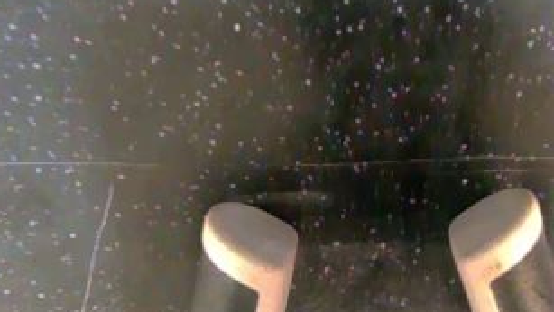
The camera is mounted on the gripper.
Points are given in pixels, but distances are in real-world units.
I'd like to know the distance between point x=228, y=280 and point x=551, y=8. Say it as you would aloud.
six centimetres
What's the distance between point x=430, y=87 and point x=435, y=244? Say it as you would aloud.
two centimetres
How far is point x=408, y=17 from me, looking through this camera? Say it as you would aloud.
eight centimetres
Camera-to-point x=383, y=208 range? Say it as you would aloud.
eight centimetres
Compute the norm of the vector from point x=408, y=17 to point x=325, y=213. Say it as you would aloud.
three centimetres
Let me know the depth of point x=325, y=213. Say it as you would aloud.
eight centimetres
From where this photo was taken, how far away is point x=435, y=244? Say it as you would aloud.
eight centimetres
